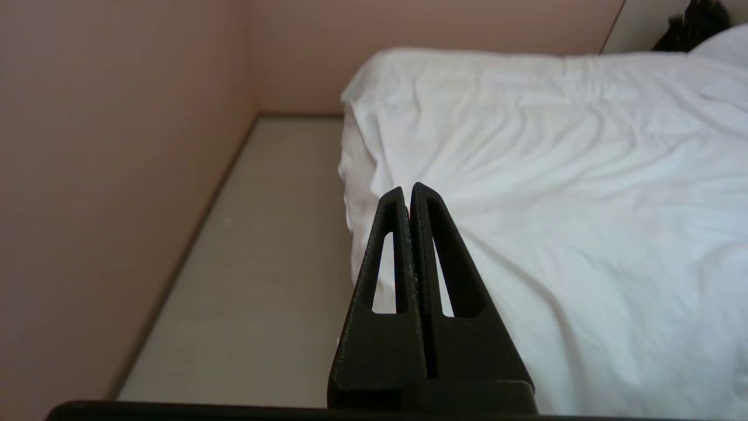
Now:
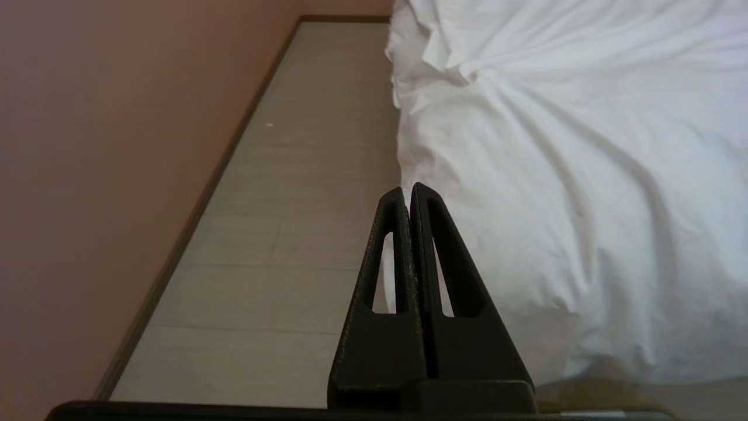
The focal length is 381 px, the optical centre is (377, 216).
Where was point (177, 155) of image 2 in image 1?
[135, 261]
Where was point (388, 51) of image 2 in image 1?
[340, 170]
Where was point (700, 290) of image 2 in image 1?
[604, 392]
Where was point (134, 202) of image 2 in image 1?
[89, 315]
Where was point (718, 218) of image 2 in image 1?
[608, 330]
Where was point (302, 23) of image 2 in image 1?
[260, 119]
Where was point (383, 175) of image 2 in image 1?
[338, 268]
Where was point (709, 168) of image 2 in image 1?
[598, 287]
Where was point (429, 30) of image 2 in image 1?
[375, 160]
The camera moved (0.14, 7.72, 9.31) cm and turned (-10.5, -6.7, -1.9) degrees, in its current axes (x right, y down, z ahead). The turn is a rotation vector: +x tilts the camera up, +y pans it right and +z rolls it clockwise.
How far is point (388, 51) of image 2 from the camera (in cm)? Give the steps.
In image 1: (340, 170)
Lens distortion: small
Without the rotation = (340, 170) rotated by (10.5, 6.7, 1.9) degrees = (387, 97)
Parallax in y = 97 - 51 = 46 px
Pixels from centre = 97 - 216 = -119 px
Depth = (focal length * move down - pixels from centre * move ahead) / parallax = (381 * 7.72 - (-119) * 9.31) / 46 = (2941.32 - (-1107.89)) / 46 = 4049.21 / 46 = 88.0 cm
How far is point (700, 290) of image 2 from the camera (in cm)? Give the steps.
In image 1: (604, 392)
Lens distortion: small
Without the rotation = (604, 392) rotated by (10.5, 6.7, 1.9) degrees = (645, 331)
Parallax in x = 645 - 700 = -55 px
Pixels from centre = 645 - 377 = 268 px
Depth = (focal length * move right - pixels from centre * move ahead) / parallax = (381 * 0.14 - 268 * 9.31) / (-55) = (53.34 - 2495.08) / (-55) = -2441.74 / (-55) = 44.4 cm
